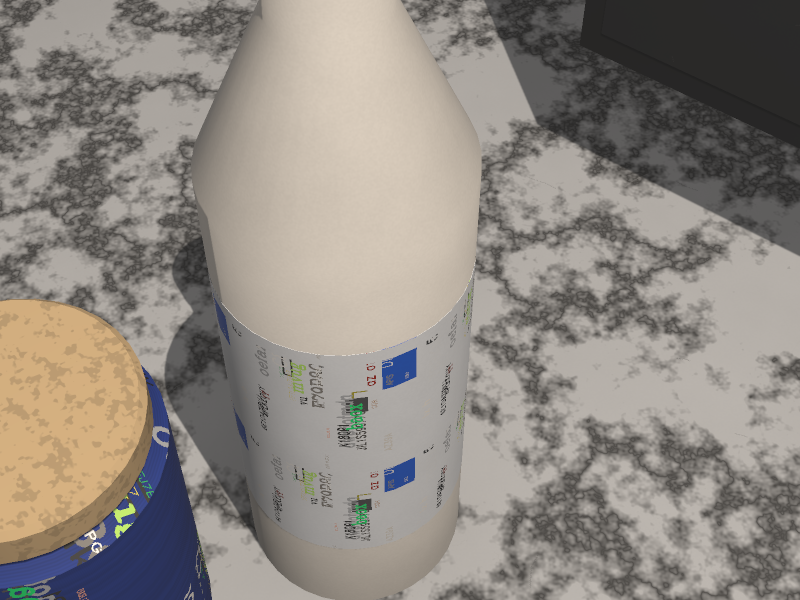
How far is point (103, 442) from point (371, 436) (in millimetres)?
77

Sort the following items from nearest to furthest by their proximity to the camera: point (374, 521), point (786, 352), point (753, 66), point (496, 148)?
1. point (374, 521)
2. point (753, 66)
3. point (786, 352)
4. point (496, 148)

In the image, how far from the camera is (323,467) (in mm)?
398

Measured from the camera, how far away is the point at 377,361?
35.6 cm

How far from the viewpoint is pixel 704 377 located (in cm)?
52.9

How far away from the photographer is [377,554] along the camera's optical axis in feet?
1.46

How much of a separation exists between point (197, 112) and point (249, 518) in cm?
21.8

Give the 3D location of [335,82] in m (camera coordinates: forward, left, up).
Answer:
(0.300, 0.015, 0.049)

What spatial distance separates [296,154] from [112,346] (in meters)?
0.10

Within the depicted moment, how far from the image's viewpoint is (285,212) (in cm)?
31.8

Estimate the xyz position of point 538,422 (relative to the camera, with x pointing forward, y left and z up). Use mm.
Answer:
(516, -54, -48)

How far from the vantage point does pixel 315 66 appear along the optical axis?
298mm

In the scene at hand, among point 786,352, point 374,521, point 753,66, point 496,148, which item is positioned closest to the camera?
point 374,521

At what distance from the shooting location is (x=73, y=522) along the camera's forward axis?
0.34 metres

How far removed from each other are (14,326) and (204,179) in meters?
0.08

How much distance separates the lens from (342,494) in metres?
0.41

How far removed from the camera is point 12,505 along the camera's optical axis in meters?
0.34

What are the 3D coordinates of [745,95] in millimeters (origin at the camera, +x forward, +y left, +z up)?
(496, -129, 77)

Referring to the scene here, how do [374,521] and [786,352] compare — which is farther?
[786,352]

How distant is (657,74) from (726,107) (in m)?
0.03

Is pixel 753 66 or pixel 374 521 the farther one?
pixel 753 66

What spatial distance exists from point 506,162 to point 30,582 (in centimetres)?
32.2
